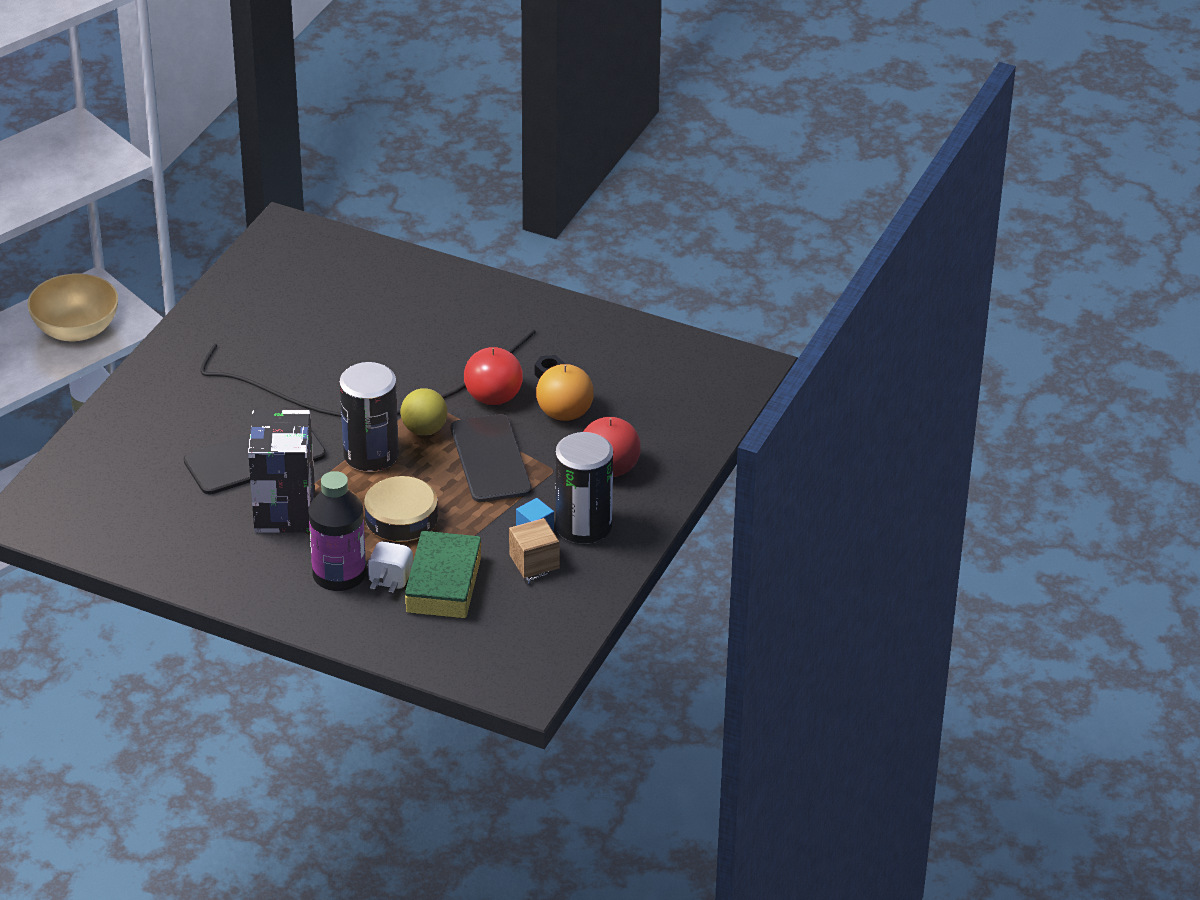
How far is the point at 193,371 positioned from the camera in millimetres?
4027

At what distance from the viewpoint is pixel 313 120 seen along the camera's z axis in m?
6.01

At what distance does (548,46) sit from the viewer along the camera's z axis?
5.48 metres

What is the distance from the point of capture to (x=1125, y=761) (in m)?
4.78

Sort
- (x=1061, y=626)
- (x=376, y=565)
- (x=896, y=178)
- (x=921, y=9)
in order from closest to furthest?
(x=376, y=565), (x=1061, y=626), (x=896, y=178), (x=921, y=9)

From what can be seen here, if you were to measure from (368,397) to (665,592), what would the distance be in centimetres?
133.0

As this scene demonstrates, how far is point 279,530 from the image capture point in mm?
3798

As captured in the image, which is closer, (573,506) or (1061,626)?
(573,506)

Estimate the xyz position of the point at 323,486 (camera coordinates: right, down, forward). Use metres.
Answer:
(-0.310, 0.041, 3.651)

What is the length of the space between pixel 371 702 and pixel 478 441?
3.404 feet

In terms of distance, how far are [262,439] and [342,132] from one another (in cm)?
232.2

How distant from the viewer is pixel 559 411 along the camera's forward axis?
3.93 m

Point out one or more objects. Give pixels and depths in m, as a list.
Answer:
- ball (424, 411): 3.898 m
- sponge (443, 574): 3.702 m

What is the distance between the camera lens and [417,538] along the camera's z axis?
3788mm

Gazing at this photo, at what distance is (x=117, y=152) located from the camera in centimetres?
485.5

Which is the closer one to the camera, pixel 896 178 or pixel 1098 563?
pixel 1098 563

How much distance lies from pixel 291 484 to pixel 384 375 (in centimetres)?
18.1

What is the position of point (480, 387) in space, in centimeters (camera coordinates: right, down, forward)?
(-14.5, -7.6, 394.5)
